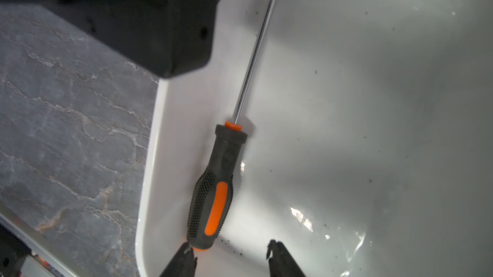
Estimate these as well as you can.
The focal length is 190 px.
The side-to-side move that centers the gripper on the screwdriver at 213,194 is 1.3 cm to the left.
From the viewpoint of this photo, the screwdriver at 213,194 is 13.6 cm away.
